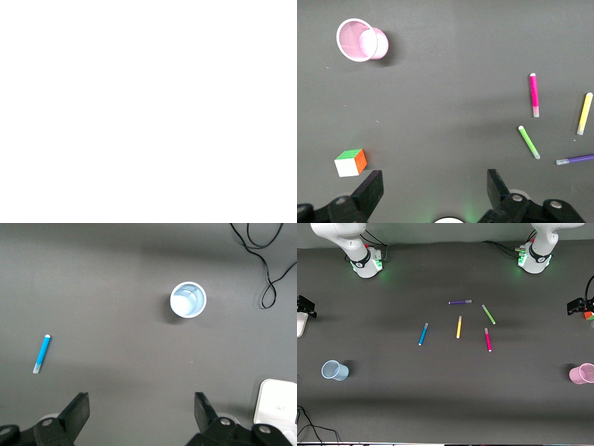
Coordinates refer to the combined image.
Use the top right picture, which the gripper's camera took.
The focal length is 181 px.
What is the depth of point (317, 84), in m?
0.527
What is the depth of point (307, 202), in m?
0.649
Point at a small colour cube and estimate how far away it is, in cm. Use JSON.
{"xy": [351, 161], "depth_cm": 53.5}
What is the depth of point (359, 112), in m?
0.552
